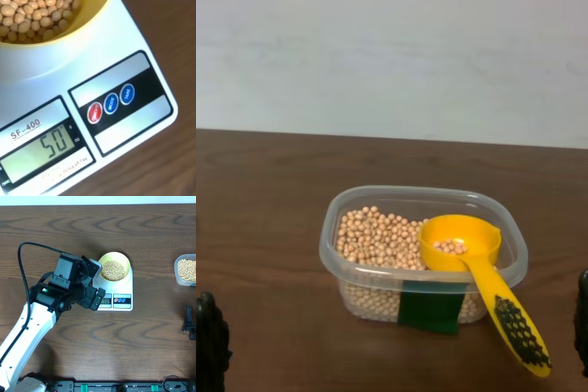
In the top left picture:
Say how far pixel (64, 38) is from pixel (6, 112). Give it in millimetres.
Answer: Approximately 75 millimetres.
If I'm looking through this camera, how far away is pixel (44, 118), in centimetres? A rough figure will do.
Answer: It's about 23 centimetres away.
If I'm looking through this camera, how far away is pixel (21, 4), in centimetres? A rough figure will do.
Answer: 21 centimetres or so.
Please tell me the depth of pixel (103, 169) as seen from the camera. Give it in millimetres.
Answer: 261 millimetres.
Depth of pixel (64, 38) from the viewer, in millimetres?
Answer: 178 millimetres from the camera.
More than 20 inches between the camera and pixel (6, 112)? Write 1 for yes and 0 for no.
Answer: 0
